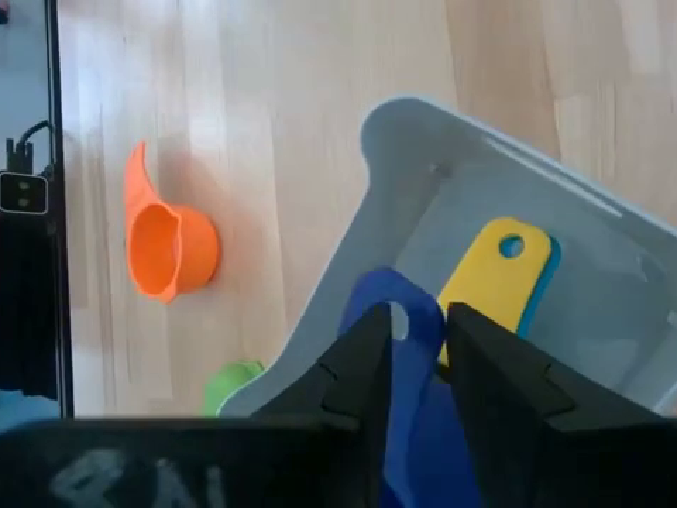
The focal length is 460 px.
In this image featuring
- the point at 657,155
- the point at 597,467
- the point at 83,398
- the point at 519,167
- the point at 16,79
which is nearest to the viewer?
the point at 597,467

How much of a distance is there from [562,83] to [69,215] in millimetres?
508

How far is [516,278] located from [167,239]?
0.967ft

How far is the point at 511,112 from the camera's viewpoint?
0.225 metres

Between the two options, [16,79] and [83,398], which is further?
[16,79]

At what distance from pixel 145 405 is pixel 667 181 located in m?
0.425

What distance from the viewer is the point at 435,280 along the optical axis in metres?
0.247

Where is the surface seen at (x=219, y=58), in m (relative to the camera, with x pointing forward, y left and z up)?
(0.368, 0.093, 0.154)

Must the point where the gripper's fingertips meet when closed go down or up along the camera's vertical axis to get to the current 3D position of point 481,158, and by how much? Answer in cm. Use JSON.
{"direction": "up", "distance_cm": 6.7}

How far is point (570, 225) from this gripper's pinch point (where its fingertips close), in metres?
0.136

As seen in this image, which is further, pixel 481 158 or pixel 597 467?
pixel 481 158

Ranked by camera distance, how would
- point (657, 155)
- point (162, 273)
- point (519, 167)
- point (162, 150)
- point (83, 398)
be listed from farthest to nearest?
point (83, 398) > point (162, 150) > point (162, 273) > point (519, 167) > point (657, 155)

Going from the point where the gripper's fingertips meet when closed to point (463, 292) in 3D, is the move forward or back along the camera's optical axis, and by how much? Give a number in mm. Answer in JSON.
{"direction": "forward", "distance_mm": 71}

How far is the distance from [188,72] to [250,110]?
0.091m

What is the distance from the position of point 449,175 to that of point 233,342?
20.6 centimetres

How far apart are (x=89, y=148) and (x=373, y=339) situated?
50.5 cm

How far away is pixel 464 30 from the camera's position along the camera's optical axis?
24.0 cm

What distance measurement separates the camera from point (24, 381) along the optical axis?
795mm

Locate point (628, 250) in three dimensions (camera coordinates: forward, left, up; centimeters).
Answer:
(19.0, -12.6, 0.2)

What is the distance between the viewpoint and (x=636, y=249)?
0.187 metres

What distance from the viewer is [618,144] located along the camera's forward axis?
7.66 inches

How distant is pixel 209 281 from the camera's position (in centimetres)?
36.9

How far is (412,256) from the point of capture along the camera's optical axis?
0.257 m

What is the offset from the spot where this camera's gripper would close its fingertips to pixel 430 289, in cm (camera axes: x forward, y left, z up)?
(14.1, -3.3, -0.1)

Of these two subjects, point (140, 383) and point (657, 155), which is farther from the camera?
point (140, 383)

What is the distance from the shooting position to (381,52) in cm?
27.4

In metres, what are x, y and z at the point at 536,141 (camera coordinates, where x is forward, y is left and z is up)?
(0.217, -0.097, 0.055)
